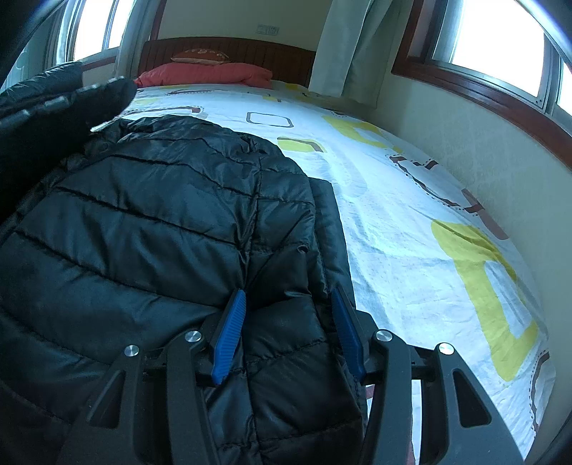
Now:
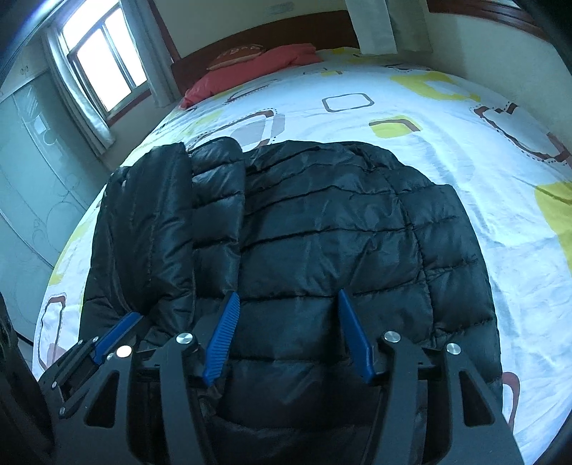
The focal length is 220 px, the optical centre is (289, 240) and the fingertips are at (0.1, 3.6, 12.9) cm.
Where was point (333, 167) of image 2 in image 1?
[213, 134]
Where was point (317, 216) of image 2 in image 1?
[174, 153]
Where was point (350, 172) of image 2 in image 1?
[225, 139]
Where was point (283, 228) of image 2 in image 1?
[139, 154]
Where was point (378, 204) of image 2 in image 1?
[235, 169]
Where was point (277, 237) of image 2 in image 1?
[131, 157]
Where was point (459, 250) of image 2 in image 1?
[298, 230]
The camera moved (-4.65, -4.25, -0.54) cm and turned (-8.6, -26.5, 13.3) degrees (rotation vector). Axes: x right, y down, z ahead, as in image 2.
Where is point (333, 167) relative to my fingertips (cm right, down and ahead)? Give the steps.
Same point in image 1: (213, 134)
Lens distortion: too large to triangulate
Depth by eye ≈ 17.1 cm
Right of the camera ≈ 3.6 cm
Down from the camera ≈ -5.9 cm
From the fingertips = (right, down, depth) - fingertips = (3.6, -5.9, 17.1) - (0.1, 3.6, 12.9) = (3.5, -9.5, 4.2) cm
Between the fingers? no
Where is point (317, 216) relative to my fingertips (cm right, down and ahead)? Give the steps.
Same point in image 1: (174, 153)
Lens distortion: too large to triangulate
Depth by eye ≈ 13.9 cm
Right of the camera = (x - centre x) · depth / focal length = (317 - 289) · 13.9 / 220 = 1.8 cm
Down from the camera = (y - centre y) · depth / focal length = (216 - 240) · 13.9 / 220 = -1.5 cm
From the fingertips = (right, down, depth) - fingertips = (1.8, -1.5, 13.9) - (0.1, 3.6, 12.9) = (1.7, -5.1, 1.0) cm
Between the fingers? no
